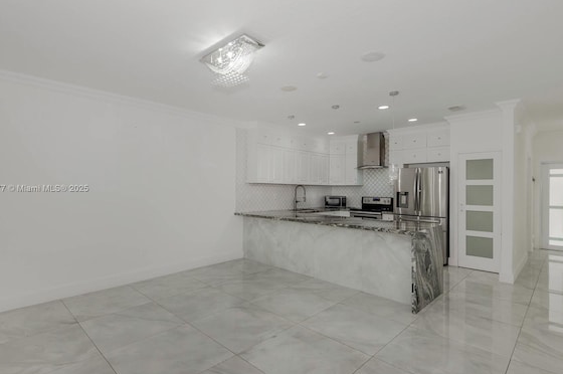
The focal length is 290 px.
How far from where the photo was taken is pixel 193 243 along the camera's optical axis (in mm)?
5025

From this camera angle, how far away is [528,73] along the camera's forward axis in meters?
3.28

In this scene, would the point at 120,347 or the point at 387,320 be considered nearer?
the point at 120,347

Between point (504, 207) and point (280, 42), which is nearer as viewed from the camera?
point (280, 42)

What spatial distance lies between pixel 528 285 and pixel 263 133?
4.97m

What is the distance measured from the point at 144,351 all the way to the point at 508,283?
4912 mm

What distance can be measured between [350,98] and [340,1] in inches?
86.5

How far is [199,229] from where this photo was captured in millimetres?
5108

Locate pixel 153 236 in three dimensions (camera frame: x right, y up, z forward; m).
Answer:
(-1.99, -0.78, 4.52)

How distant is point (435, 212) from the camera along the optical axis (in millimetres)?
5285

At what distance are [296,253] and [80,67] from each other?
383 cm

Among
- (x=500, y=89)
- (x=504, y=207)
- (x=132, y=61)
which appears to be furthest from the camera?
(x=504, y=207)

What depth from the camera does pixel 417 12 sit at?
7.08 feet

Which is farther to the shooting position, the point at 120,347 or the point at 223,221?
the point at 223,221

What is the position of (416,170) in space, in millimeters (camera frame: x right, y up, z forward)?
(2562, 314, 5510)

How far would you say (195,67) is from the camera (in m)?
3.17

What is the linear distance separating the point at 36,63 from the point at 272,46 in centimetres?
255

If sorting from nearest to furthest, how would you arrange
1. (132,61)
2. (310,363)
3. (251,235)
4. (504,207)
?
(310,363) < (132,61) < (504,207) < (251,235)

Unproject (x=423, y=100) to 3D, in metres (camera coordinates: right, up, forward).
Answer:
(2.06, 1.26, 4.22)

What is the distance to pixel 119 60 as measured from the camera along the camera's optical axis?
2998 millimetres

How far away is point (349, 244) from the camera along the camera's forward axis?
13.7ft

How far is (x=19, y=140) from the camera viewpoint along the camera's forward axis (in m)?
3.40

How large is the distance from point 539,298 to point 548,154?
4.50 metres
